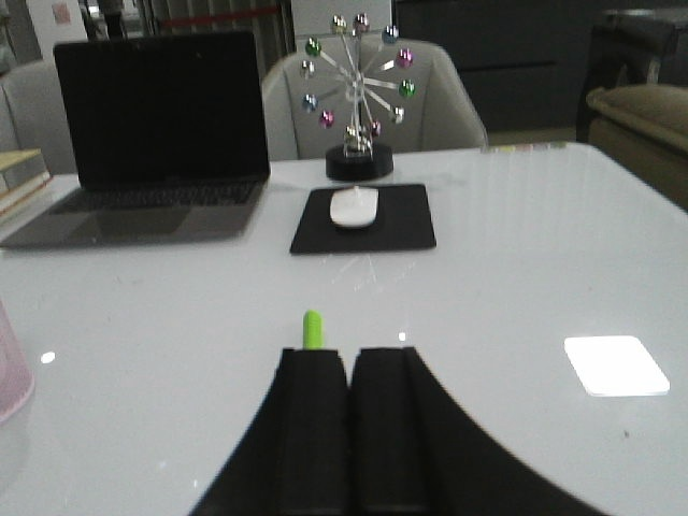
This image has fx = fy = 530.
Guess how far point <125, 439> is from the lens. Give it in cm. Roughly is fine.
36 cm
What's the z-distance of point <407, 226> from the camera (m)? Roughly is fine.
0.62 m
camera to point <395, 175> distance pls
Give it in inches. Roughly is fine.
32 in
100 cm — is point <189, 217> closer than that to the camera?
yes
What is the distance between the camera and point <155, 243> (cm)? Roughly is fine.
64 cm
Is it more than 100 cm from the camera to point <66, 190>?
no
